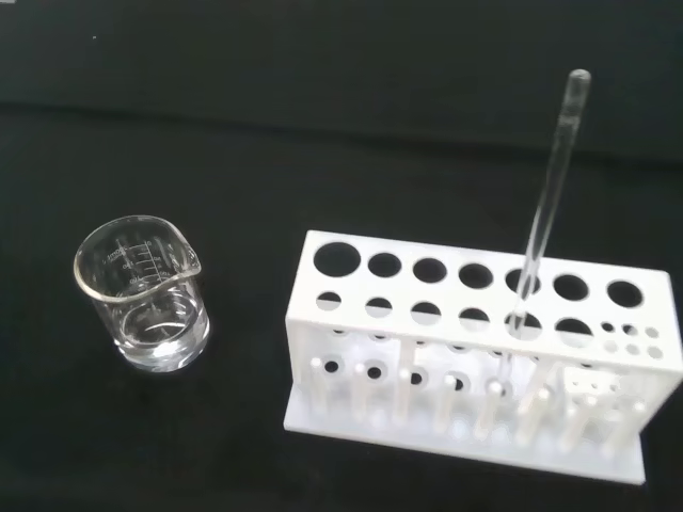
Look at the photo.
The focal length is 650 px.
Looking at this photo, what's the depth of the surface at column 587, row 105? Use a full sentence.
The distance from the camera to the surface at column 587, row 105 is 64.6 centimeters.
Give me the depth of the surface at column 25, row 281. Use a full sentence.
The estimated depth of the surface at column 25, row 281 from the camera is 51.5 centimeters.
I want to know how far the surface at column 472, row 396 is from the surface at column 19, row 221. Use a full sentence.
The segment joining the surface at column 472, row 396 and the surface at column 19, row 221 has a length of 39.7 centimeters.
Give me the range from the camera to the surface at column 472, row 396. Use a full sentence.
The surface at column 472, row 396 sits 44.2 centimeters from the camera.
